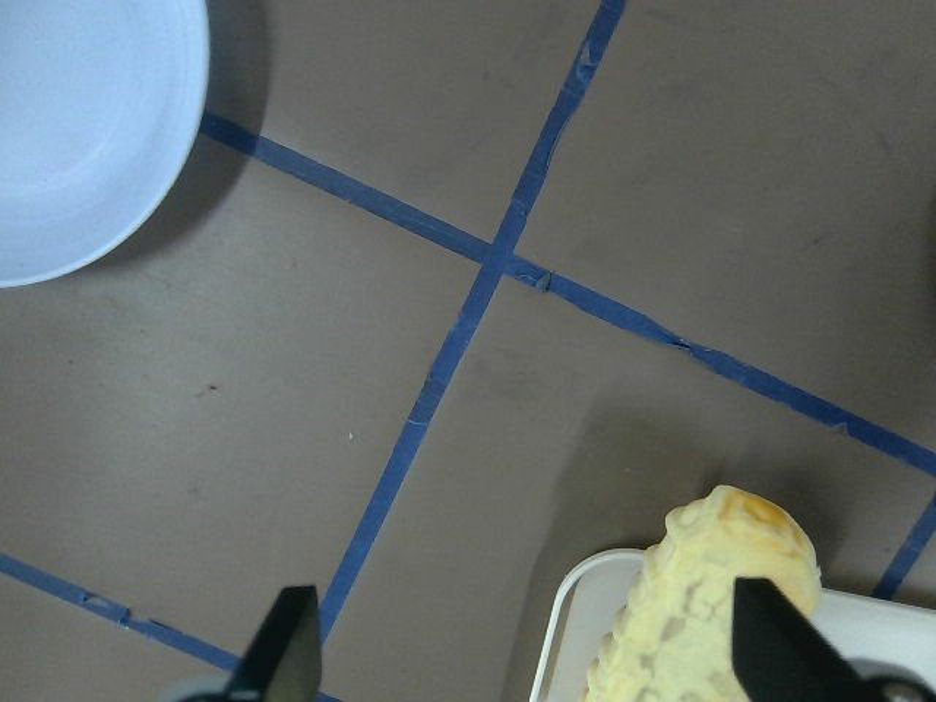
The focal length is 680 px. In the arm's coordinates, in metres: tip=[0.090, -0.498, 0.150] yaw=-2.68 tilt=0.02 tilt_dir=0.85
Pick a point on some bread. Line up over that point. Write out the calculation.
Bread: pixel (667, 647)
Spot straight below the gripper: (503, 435)
Offset right in the picture ≈ 0.064 m
Offset up in the picture ≈ -0.078 m
Picture right, in the arm's axes = (cos(yaw), sin(yaw)) = (cos(-2.68), sin(-2.68)) = (-0.895, -0.445)
Picture up, in the arm's axes = (-sin(yaw), cos(yaw)) = (0.445, -0.895)
Move = offset right × picture right + offset up × picture up = 0.064 × (-0.895, -0.445) + (-0.078) × (0.445, -0.895) = (-0.092, 0.041) m
New position = tip + move = (0.090, -0.498) + (-0.092, 0.041) = (-0.002, -0.457) m
Distance to move = √((-0.092)² + 0.041²) = 0.101 m
Lined up already (within 0.02 m)? 0.101 ≥ 0.02, so no
